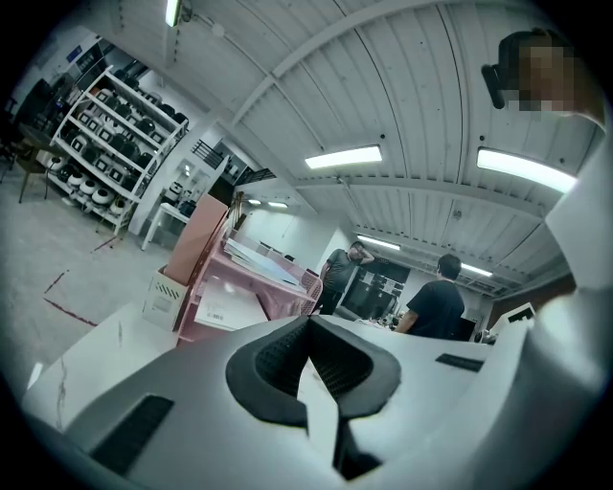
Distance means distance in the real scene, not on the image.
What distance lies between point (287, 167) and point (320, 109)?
5.926ft

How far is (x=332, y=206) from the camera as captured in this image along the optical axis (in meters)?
3.813

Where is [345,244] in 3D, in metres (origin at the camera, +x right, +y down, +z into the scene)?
(1.055, 0.022, 3.959)

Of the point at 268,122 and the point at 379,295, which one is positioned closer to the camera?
the point at 268,122

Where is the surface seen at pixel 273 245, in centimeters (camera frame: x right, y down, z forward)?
(-108.4, 5.5, 451.6)

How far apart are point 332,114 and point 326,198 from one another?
7.084ft

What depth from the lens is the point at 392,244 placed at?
10.881 feet

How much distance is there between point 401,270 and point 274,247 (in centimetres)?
395.6

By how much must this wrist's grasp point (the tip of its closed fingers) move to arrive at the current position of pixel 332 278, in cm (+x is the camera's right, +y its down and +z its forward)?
(36.0, 44.8, 194.5)

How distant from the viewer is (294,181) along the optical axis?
3.503 m

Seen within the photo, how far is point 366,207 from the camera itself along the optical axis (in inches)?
122.27

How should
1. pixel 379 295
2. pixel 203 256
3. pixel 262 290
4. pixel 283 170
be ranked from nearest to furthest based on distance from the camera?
pixel 203 256 → pixel 262 290 → pixel 283 170 → pixel 379 295

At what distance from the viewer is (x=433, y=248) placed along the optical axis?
2819mm

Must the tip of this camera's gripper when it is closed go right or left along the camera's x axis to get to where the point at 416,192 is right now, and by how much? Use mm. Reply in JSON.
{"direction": "right", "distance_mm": 1775}

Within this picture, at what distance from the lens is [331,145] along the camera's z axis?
2.049 metres

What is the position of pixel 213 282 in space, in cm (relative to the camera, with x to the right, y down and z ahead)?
(-22.4, 9.3, 30.2)

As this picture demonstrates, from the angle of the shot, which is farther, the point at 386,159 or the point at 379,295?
the point at 379,295

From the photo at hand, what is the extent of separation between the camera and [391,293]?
376.0 centimetres

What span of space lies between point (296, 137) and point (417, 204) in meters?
2.450

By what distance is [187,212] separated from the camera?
5.965ft

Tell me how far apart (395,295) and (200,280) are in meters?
4.632

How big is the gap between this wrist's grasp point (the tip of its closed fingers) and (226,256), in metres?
0.209

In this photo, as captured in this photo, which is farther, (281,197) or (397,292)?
(281,197)

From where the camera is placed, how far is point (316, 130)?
188.4 centimetres

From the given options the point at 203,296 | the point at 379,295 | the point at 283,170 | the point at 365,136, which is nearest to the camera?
the point at 203,296

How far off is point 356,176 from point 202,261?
2713 millimetres

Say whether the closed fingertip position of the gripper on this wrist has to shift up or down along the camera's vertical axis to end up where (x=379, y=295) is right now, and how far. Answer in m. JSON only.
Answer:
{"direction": "down", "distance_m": 1.474}
